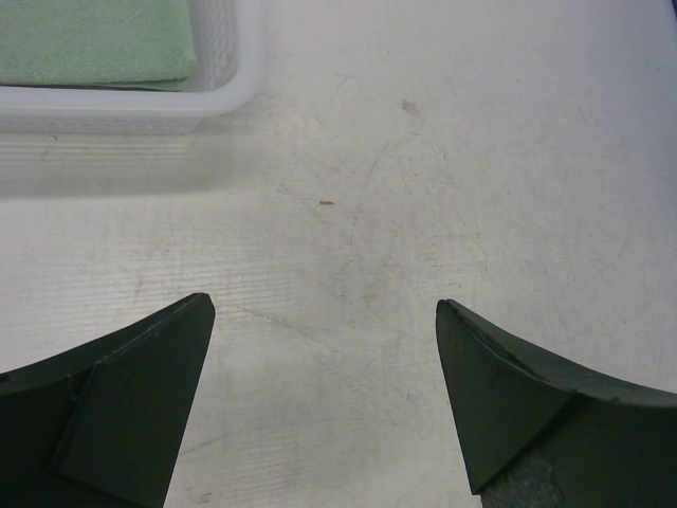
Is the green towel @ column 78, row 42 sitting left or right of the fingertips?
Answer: left
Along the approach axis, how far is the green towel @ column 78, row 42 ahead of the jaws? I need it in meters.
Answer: about 0.19 m
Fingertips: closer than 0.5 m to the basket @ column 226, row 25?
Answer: yes
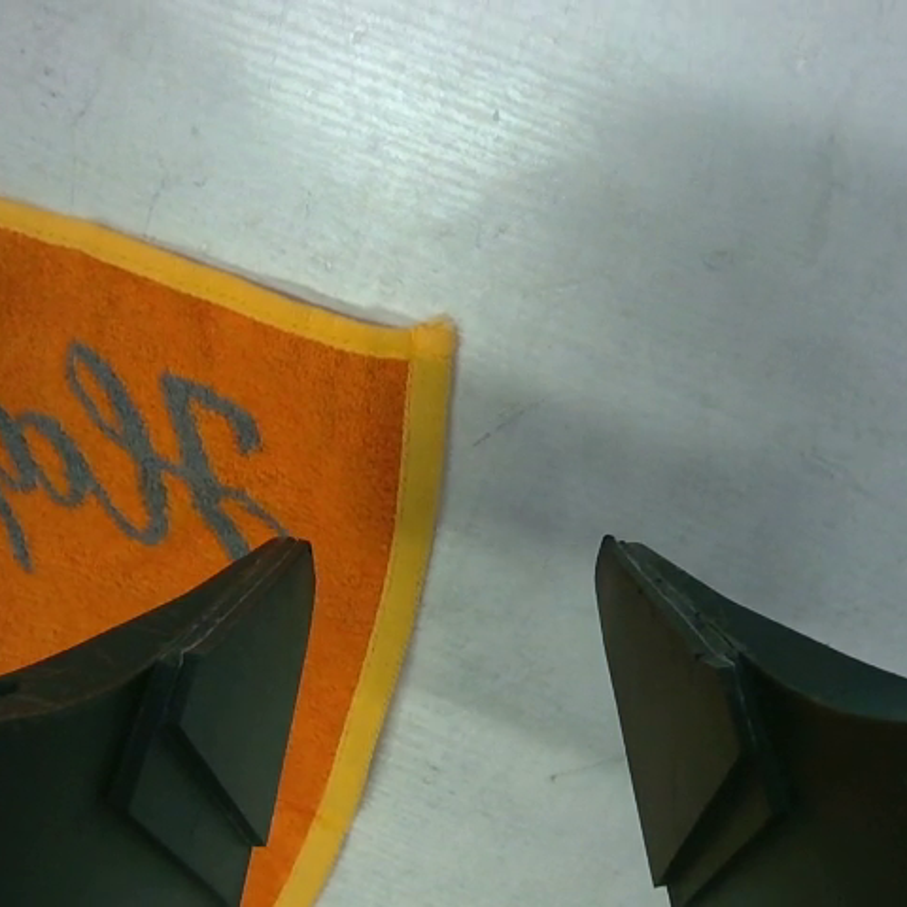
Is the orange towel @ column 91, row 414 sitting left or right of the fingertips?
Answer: left
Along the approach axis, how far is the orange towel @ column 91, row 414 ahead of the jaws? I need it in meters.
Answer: about 0.05 m
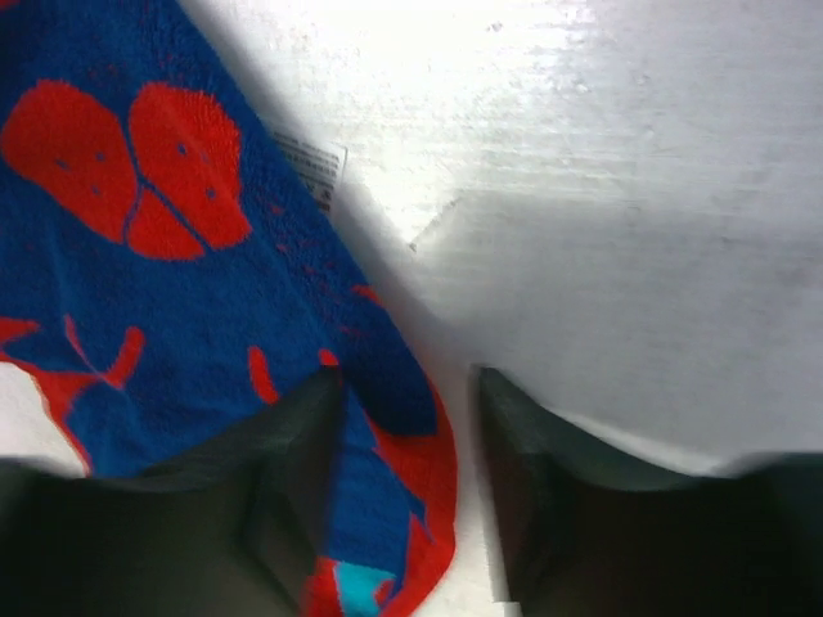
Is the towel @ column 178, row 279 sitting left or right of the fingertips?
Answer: left
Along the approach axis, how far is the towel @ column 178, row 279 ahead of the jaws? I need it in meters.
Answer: about 0.04 m
